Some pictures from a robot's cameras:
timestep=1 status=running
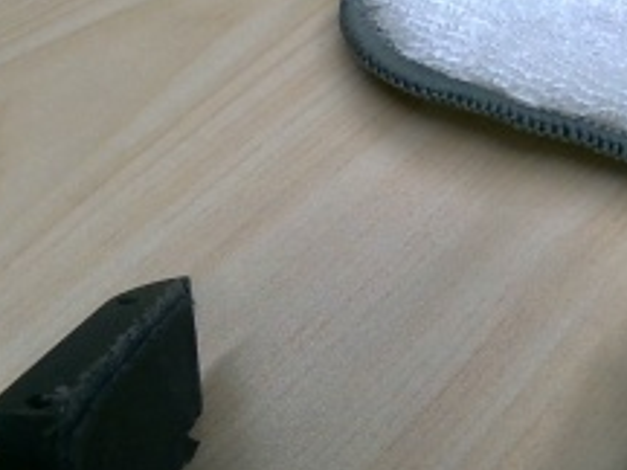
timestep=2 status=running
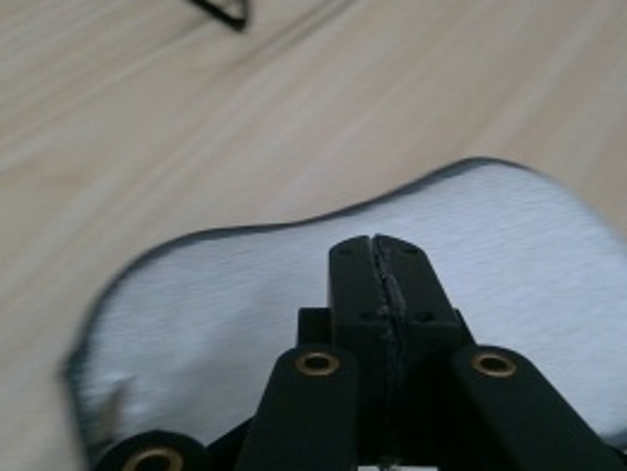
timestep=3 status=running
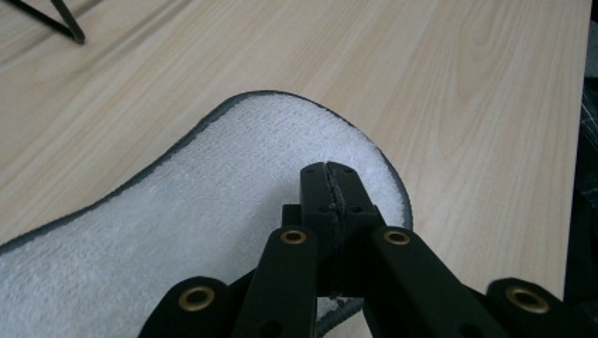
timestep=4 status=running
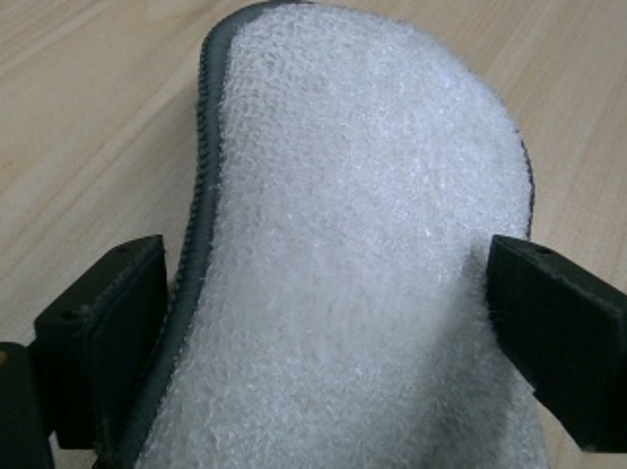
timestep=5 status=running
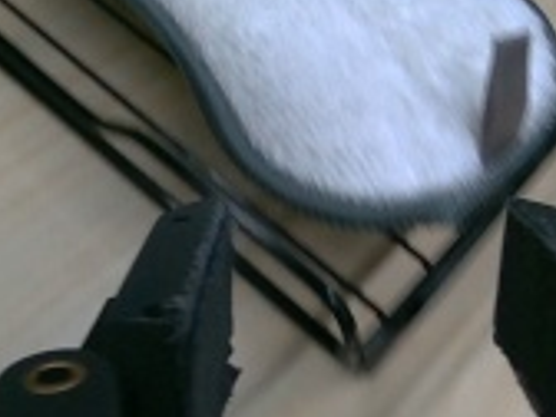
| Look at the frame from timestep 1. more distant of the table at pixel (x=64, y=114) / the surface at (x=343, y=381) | The table at pixel (x=64, y=114). |
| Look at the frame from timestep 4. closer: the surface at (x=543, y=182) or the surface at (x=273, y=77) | The surface at (x=273, y=77). |
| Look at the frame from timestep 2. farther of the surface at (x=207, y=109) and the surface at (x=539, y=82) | The surface at (x=539, y=82). |
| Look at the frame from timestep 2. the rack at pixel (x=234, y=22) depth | 8.5 in. |
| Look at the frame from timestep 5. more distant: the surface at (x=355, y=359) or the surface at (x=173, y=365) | The surface at (x=355, y=359). |
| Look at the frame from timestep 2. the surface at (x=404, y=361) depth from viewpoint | 3.1 in. |
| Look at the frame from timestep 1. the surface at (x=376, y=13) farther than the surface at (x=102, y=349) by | 2.4 in. |
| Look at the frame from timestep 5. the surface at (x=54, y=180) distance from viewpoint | 7.9 in. |
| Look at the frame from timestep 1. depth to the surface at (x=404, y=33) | 5.0 in. |
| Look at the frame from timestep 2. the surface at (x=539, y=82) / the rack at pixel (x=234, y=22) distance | 5.2 in. |
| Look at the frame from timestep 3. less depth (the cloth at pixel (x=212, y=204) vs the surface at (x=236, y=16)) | The cloth at pixel (x=212, y=204). |
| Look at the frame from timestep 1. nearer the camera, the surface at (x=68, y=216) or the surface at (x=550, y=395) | The surface at (x=550, y=395). |
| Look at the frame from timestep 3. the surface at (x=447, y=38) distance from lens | 7.6 in. |
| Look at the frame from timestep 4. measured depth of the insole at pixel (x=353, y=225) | 3.7 in. |
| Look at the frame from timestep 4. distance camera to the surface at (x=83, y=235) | 4.2 in. |
